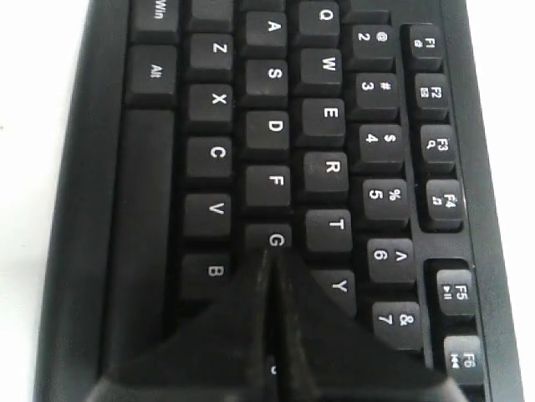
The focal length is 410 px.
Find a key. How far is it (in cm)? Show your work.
Pixel: (151, 67)
Edges: (150, 106), (152, 46)
Size in pixels = sqrt((152 - 150)^2 + (106 - 46)^2) = 60 px
Actual size: about 2.2 cm
Depth = focal length * actual size / size in pixels = 410 * 2.2 / 60 = 15.0 cm
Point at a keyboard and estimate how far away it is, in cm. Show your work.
Pixel: (238, 127)
Edges: (57, 201), (493, 201)
Size in pixels = 493 - 57 = 436 px
Actual size: about 14.5 cm
Depth = focal length * actual size / size in pixels = 410 * 14.5 / 436 = 13.6 cm
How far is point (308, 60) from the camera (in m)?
0.144
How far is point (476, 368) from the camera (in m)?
0.122
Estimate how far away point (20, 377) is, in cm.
13.3
